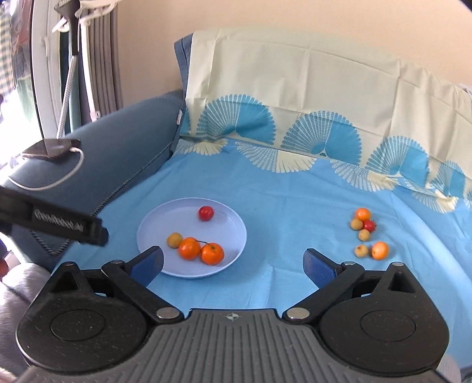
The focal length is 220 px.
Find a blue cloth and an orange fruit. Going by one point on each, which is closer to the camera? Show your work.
Blue cloth: at (291, 211), depth ≈ 47.5 cm
Orange fruit: at (212, 252), depth ≈ 34.2 cm
Compare the depths: 34.2 < 47.5
Closer: orange fruit
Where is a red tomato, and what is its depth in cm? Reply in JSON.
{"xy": [205, 213], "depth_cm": 42.3}
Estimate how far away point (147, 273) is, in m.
0.104
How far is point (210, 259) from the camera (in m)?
0.339
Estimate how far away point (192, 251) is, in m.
0.341
